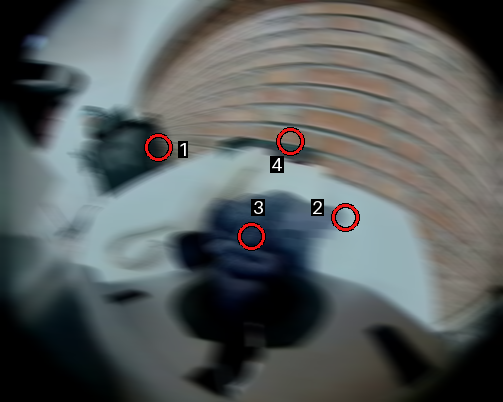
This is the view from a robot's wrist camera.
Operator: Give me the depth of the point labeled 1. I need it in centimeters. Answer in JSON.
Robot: {"result_cm": 123.4}
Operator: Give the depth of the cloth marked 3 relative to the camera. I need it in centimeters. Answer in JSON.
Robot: {"result_cm": 8.3}
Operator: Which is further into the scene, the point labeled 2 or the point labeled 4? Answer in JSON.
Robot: {"result": "point labeled 4"}
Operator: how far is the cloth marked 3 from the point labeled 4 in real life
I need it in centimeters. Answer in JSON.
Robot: {"result_cm": 34.8}
